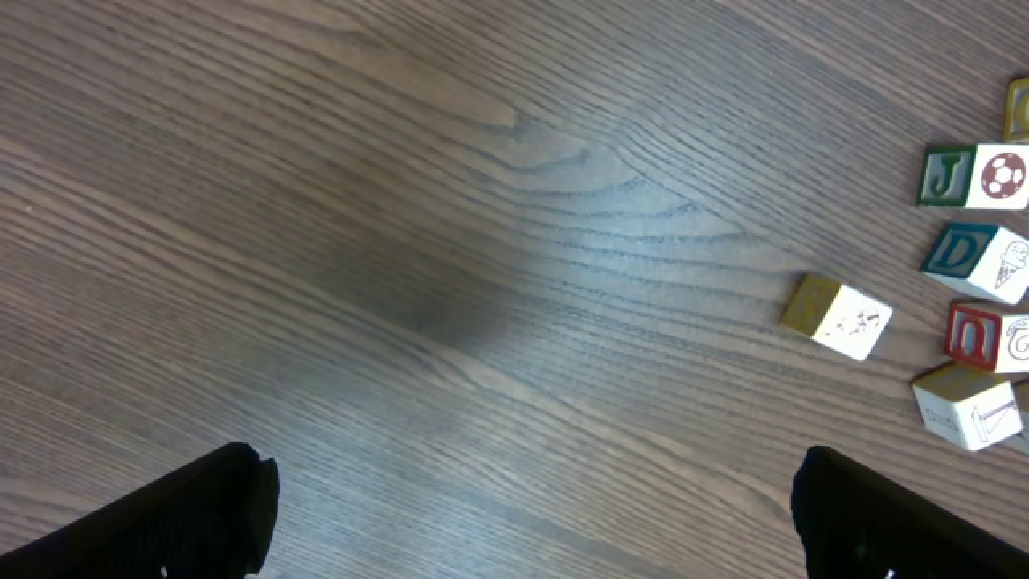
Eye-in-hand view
Question: Not the length, the width: how wide is the animal cube @ [833, 314]?
Options: 1.1 inches | 0.6 inches
Answer: 1.1 inches

Question: Quick one: depth of the animal cube @ [833, 314]?
Options: 6.1 inches | 16.1 inches | 26.3 inches | 9.9 inches
Answer: 9.9 inches

